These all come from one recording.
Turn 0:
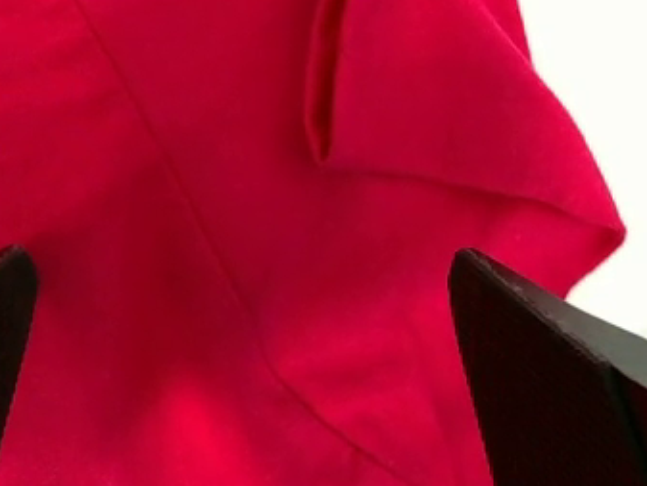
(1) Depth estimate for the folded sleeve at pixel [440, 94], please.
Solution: The camera is 0.167 m from the folded sleeve at pixel [440, 94].
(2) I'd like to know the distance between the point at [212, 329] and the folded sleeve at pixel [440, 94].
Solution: About 0.072 m apart.
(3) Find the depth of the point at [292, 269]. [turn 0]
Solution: Looks like 0.169 m.
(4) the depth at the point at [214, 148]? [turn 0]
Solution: Estimated at 0.155 m.
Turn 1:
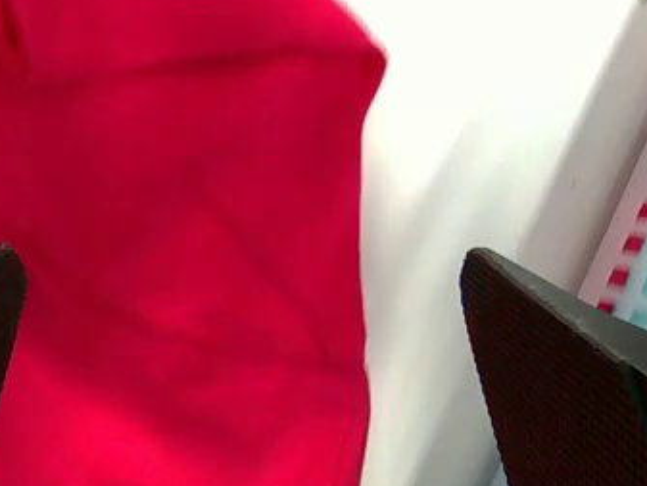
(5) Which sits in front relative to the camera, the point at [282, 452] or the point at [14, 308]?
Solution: The point at [14, 308], I think.
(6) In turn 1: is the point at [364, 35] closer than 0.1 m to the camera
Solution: nope
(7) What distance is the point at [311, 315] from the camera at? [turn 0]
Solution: Around 0.174 m.
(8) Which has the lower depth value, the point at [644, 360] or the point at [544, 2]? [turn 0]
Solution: That would be the point at [644, 360].
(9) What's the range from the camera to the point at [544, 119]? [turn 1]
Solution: About 0.224 m from the camera.
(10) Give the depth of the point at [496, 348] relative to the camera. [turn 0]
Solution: I'd say 0.129 m.
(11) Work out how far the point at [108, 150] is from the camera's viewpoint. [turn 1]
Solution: It's about 0.159 m away.
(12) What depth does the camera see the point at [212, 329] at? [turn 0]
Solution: Roughly 0.166 m.
